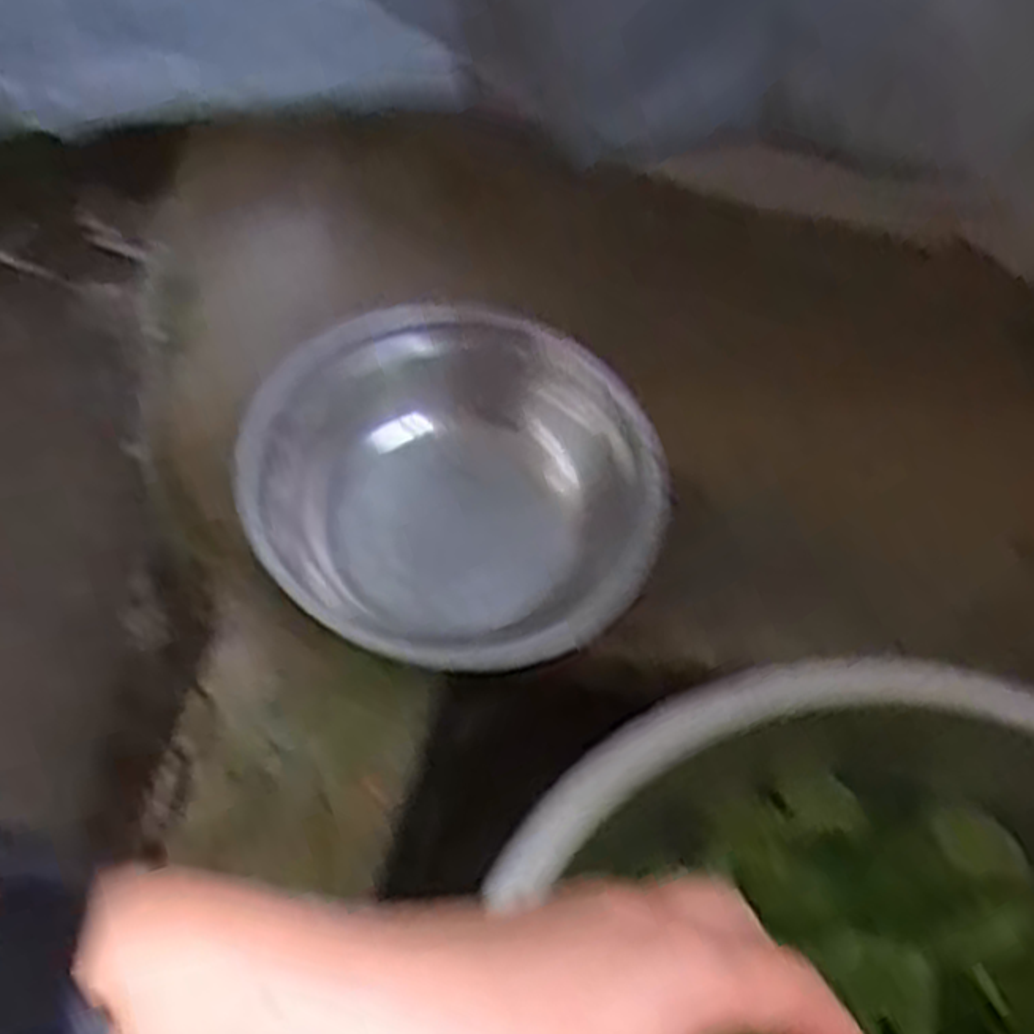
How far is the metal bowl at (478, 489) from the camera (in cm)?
63.4
